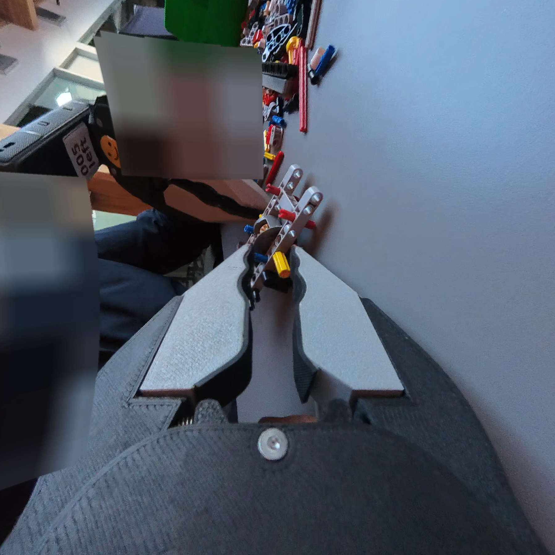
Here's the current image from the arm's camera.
distance from camera to the spot at pixel (540,162) in centimetres? About 6.1 cm.
The spot at pixel (243,319) from the spot at pixel (540,162), distance in centimetres? About 8.8 cm.
What's the distance from my viewpoint to the spot at pixel (321,441) in centimetres? About 5.1 cm.
